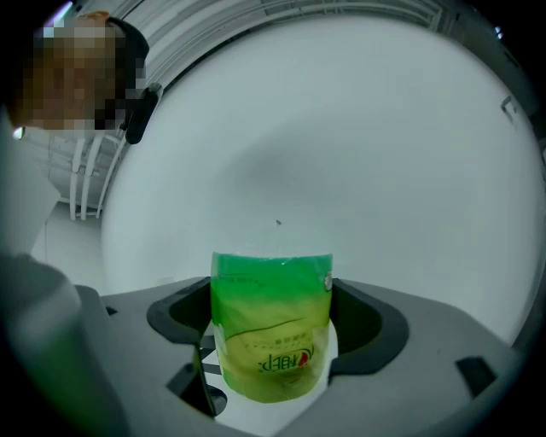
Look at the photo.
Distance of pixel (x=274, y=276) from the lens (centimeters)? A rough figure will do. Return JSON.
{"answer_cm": 6}
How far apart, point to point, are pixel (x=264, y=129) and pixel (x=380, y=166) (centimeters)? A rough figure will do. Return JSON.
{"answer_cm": 21}
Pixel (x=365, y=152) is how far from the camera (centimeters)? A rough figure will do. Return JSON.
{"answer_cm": 16}
